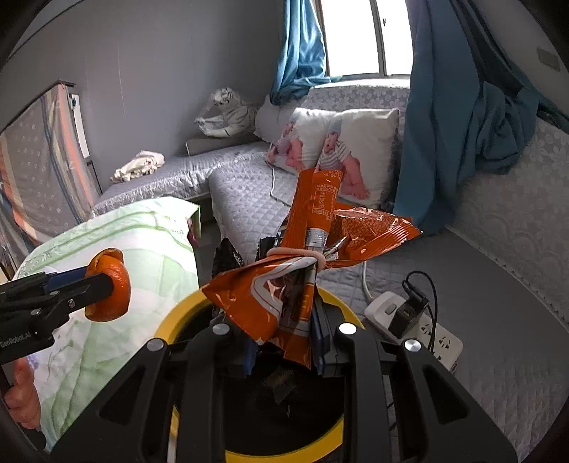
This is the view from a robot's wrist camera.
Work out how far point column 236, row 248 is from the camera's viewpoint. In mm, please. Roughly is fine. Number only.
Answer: 647
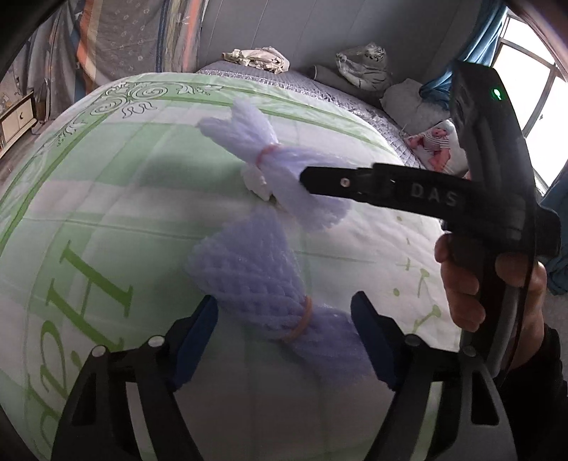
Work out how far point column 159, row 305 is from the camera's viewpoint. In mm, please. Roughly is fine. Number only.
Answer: 113
